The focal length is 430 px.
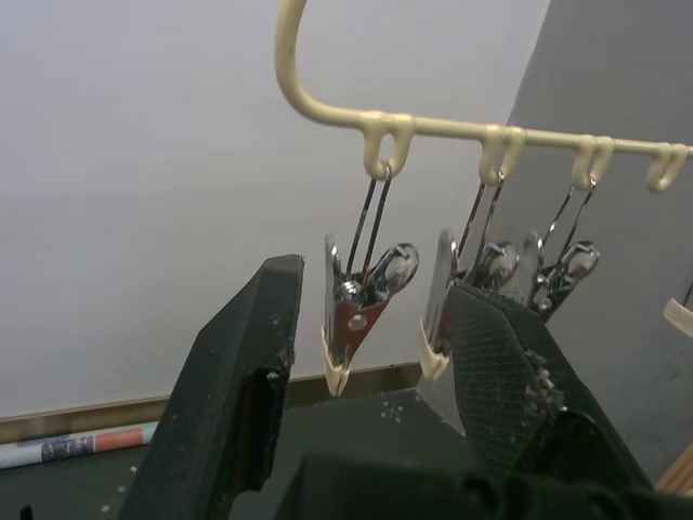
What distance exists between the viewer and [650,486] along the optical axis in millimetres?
60

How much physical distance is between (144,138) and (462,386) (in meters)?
0.526

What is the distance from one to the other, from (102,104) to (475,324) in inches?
20.64

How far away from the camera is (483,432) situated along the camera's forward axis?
0.253 ft

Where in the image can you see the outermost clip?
(358, 313)

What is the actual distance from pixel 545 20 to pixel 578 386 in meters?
0.811

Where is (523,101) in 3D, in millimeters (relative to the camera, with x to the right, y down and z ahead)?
(313, -286, 761)

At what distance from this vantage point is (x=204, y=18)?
467 millimetres

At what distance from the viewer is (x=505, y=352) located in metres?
0.075

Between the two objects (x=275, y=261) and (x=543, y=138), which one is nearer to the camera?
(x=275, y=261)

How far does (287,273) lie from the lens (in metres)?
0.087

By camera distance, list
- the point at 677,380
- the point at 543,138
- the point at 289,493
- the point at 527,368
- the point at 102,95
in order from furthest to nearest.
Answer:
the point at 677,380
the point at 102,95
the point at 543,138
the point at 527,368
the point at 289,493

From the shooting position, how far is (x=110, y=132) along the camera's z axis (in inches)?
19.31

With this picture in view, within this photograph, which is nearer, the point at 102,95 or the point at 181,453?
the point at 181,453

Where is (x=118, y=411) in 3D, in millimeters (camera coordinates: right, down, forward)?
(-388, 252, 716)

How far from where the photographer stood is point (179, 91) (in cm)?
49.5

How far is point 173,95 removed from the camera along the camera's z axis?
495mm
